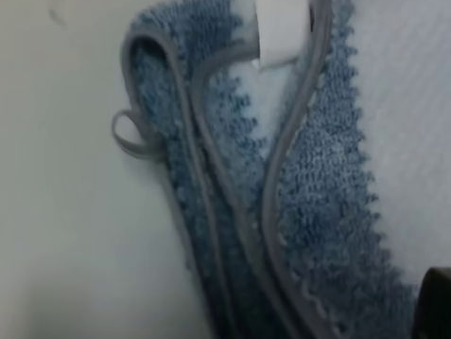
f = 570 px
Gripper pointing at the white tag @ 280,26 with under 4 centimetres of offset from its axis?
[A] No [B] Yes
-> [A] No
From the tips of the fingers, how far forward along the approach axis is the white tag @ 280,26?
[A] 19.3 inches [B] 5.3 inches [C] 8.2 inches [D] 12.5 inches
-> [B] 5.3 inches
